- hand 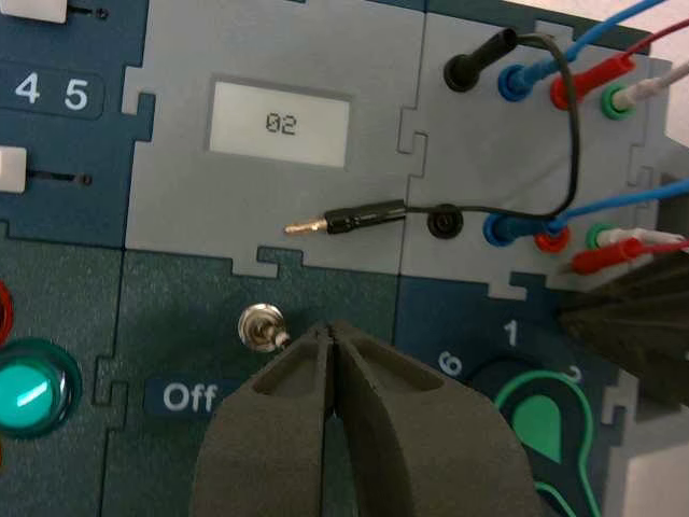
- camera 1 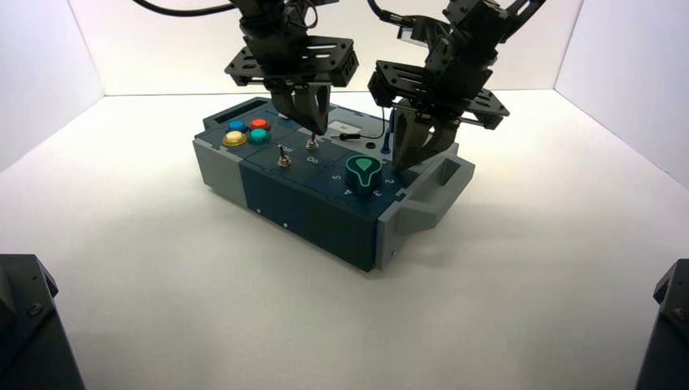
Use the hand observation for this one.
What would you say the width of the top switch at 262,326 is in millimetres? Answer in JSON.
{"estimate_mm": 18}
